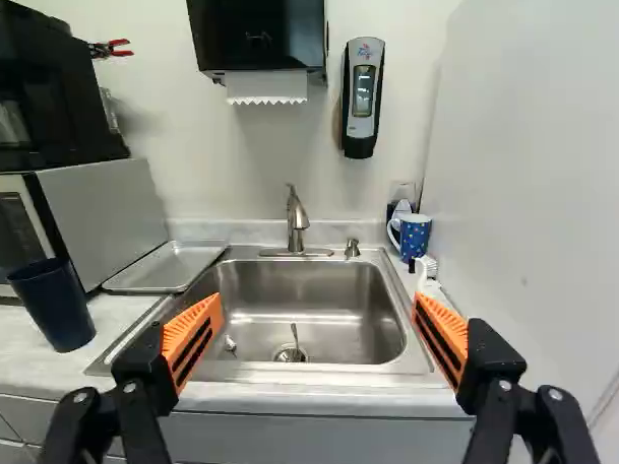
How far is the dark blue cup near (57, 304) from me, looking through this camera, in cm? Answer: Approx. 43.2 cm
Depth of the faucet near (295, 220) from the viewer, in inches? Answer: Approx. 24.9 in
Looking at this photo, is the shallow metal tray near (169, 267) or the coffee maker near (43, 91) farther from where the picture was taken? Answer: The shallow metal tray
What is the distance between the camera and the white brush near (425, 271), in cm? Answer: Approx. 63.3 cm
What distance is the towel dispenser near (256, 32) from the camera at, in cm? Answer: Approx. 54.7 cm
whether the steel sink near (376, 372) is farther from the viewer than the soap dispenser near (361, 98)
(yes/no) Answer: No
